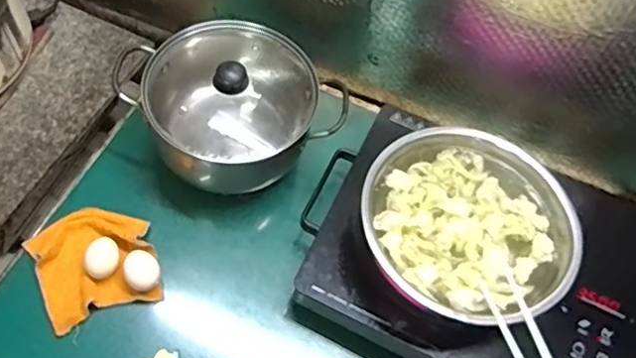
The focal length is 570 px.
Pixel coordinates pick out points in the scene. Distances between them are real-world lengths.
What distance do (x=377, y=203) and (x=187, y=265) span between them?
0.25 m

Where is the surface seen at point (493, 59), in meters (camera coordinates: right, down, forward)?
(0.224, -0.155, 0.773)

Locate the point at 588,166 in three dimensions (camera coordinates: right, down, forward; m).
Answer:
(0.386, -0.018, 0.872)

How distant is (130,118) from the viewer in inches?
32.10

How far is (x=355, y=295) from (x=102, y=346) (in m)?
0.30

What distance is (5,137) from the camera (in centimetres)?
79.1

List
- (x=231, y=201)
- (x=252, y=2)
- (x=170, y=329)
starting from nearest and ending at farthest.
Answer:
(x=170, y=329) → (x=231, y=201) → (x=252, y=2)

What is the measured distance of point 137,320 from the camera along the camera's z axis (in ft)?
2.17

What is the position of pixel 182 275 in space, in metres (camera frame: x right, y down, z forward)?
(-0.174, 0.123, 0.703)

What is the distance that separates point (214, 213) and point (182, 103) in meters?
0.17

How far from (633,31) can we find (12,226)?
2.940 feet

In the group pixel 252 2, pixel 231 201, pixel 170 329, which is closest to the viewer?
pixel 170 329

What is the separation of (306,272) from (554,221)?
0.29 m

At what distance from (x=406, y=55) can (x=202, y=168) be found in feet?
1.07

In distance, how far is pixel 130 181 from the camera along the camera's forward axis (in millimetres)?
769

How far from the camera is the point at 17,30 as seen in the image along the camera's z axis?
0.78 meters

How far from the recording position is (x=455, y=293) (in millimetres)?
628

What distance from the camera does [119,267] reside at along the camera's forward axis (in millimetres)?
677

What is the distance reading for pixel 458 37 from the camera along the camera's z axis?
0.76 metres

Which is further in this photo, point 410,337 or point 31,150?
point 31,150

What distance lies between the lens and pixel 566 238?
26.55 inches

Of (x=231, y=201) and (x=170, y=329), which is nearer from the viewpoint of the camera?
(x=170, y=329)

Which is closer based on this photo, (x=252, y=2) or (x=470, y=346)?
(x=470, y=346)
